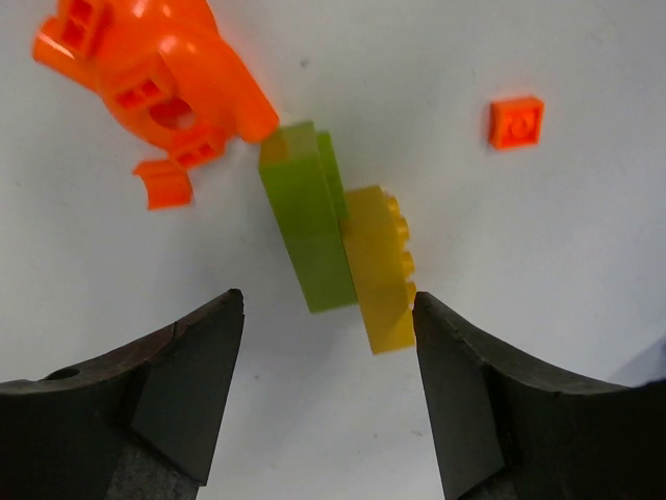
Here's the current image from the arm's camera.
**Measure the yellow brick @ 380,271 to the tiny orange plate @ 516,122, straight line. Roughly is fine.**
Around 3 inches, point to point.

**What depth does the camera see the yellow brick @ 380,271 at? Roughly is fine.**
6 inches.

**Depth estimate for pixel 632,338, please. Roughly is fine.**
About 9 inches.

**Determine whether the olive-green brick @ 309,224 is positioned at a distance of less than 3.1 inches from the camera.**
no

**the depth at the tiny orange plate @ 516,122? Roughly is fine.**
Somewhere near 6 inches.

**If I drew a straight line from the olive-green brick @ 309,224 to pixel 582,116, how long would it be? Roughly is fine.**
approx 4 inches

